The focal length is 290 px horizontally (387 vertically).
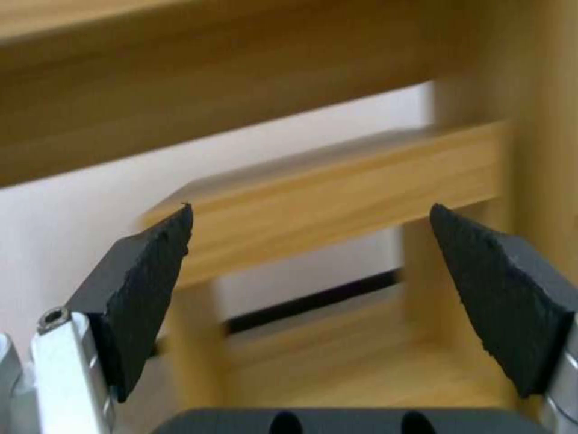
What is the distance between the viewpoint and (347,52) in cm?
72.2

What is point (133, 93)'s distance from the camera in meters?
0.658

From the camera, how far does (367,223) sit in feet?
1.535

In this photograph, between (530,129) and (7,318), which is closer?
(530,129)

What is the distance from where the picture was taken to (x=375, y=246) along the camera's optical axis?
114.5 cm

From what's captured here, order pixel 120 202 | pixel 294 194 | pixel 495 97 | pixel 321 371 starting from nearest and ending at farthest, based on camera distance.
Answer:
pixel 294 194 → pixel 495 97 → pixel 321 371 → pixel 120 202

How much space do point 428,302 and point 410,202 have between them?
1.276 ft

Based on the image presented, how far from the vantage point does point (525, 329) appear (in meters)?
0.078

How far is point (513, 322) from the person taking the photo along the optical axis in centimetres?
8.3

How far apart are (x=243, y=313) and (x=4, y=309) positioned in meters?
0.837

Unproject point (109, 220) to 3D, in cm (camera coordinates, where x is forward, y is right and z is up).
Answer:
(102.6, -63.8, -1.3)

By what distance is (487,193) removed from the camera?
1.581 feet

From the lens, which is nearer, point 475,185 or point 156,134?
point 475,185

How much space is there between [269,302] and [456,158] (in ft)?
2.667

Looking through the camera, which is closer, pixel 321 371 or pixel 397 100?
pixel 321 371

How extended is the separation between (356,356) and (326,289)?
386 mm

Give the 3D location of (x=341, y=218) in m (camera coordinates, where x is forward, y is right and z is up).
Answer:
(0.462, 0.082, -0.003)

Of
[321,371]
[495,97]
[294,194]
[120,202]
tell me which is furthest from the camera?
[120,202]

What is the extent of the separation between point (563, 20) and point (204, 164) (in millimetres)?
936

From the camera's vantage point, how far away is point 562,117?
17.92 inches

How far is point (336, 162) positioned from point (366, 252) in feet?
2.403

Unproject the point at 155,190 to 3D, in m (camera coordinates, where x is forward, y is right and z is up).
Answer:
(1.030, -0.478, 0.069)

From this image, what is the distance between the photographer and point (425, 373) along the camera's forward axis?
0.669m
